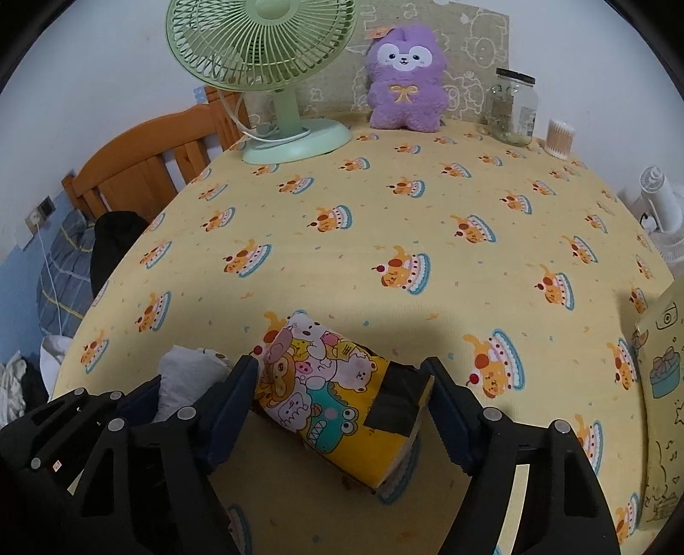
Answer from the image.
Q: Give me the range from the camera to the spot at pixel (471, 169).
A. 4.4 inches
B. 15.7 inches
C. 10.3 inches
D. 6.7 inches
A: C
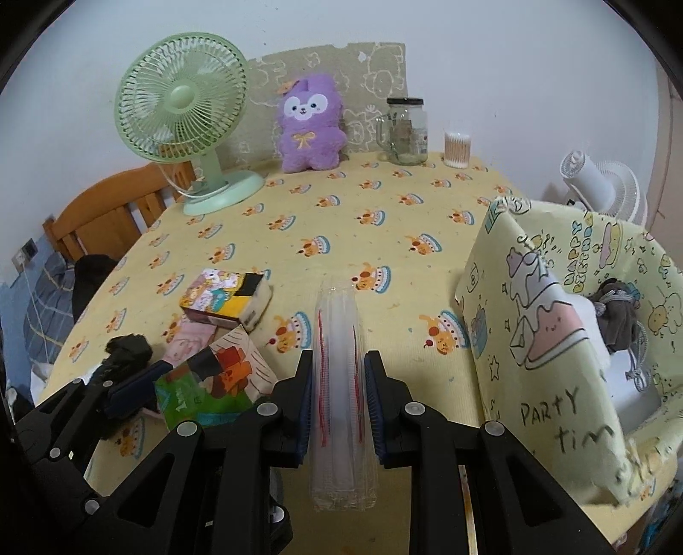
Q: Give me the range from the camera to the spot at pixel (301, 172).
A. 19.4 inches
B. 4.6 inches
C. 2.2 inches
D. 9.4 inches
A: A
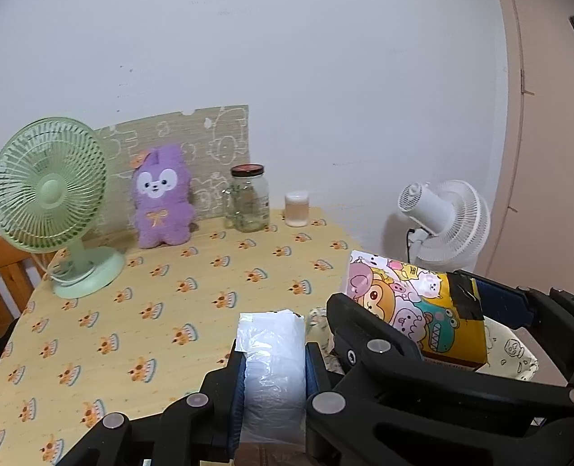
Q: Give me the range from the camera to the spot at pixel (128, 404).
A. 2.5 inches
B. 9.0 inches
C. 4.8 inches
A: B
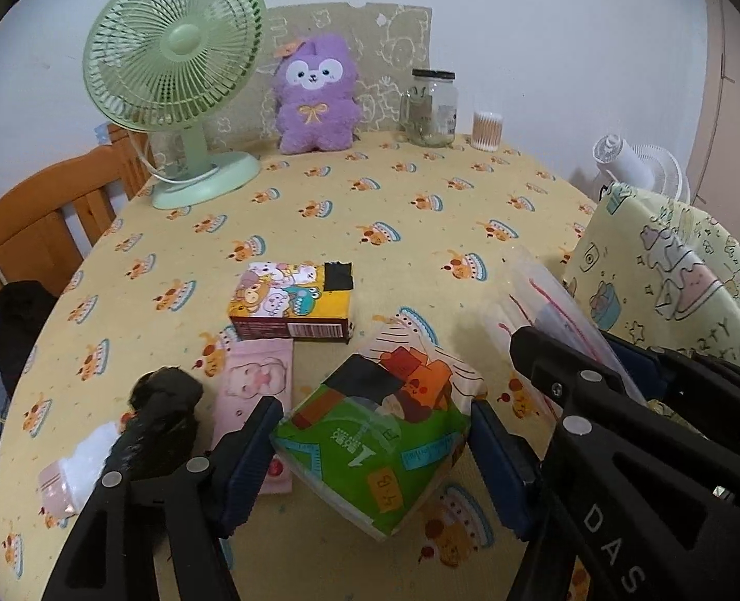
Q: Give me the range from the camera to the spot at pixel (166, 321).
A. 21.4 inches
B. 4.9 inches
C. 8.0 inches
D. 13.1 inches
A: C
